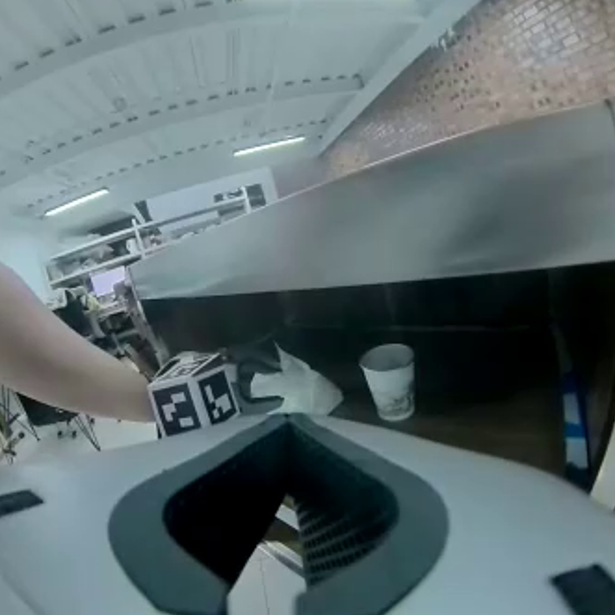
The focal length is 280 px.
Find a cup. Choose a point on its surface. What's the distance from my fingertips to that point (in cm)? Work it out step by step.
Where the fingertips would meet: pixel (276, 402), depth ≈ 10.7 cm
Cup: pixel (389, 379), depth ≈ 32.2 cm
Ahead = object depth - fingertip depth = 32.2 - 10.7 = 21.5 cm
Right of the fingertips ≈ 12.4 cm
Down from the fingertips ≈ 8.1 cm
Total distance = √(ahead² + right² + down²) = √(21.5² + 12.4² + 8.1²) = 26.1 cm
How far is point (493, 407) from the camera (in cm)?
29.3
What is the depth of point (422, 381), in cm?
40.5
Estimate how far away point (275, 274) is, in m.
0.25
